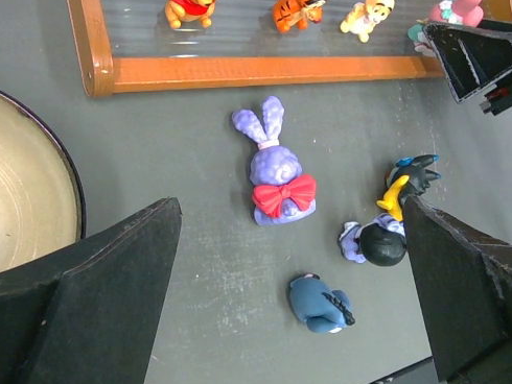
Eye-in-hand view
In the left-right direction, the yellow rabbit at (367, 14) is displaced from the claw by 0.06 metres to the right.
In this image, the depth of the yellow rabbit at (367, 14) is roughly 0.34 metres.
The remaining forward travel before the fingers are even with the striped tiger is 0.19 metres.
To center on the tan round bowl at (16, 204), the arm must translate left.
Projected onto the approach axis, the distance from the fingertips to the purple bunny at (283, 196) comes to 0.07 metres.
